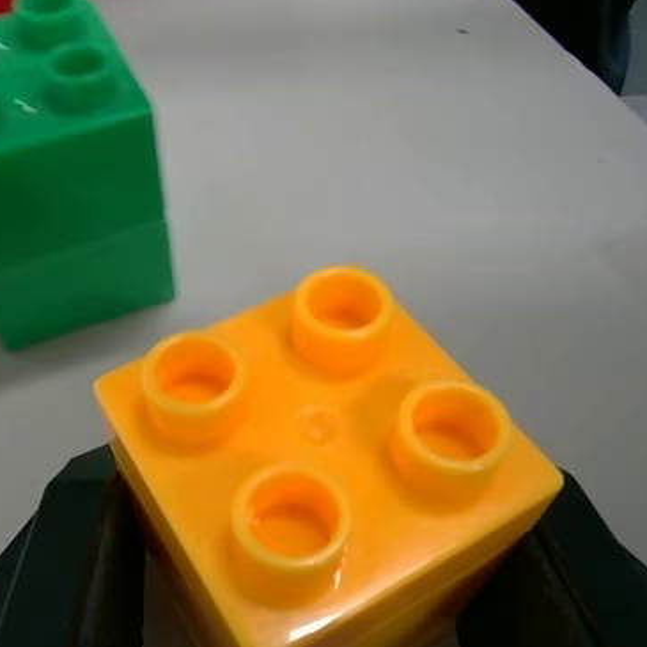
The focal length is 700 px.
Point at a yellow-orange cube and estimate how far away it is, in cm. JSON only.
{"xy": [332, 484], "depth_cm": 6.4}
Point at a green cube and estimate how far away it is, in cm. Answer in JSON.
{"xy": [29, 112], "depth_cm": 9.0}
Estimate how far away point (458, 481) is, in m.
0.065
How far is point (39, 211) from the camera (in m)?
0.096
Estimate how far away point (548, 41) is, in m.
0.166
